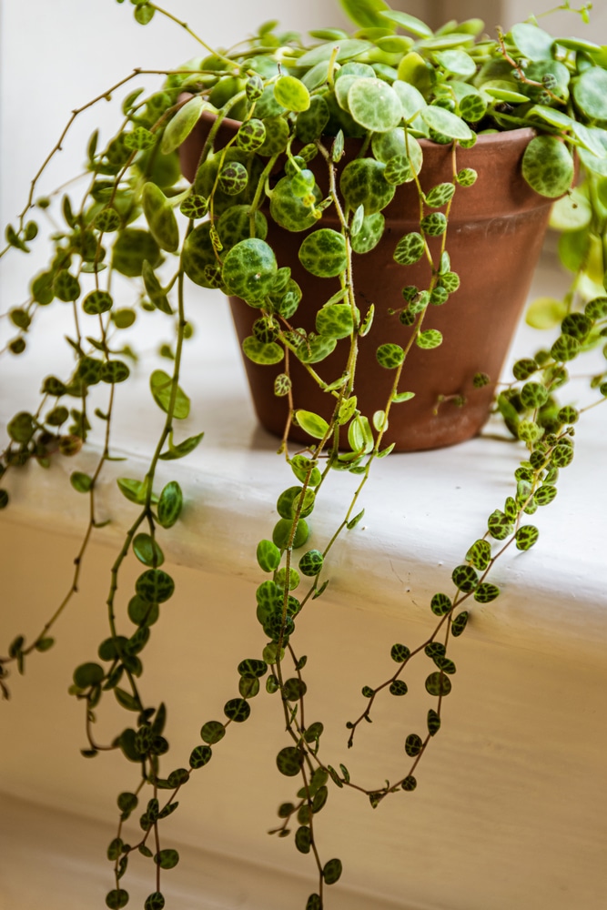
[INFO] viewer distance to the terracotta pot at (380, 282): 458mm
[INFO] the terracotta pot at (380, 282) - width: 135mm
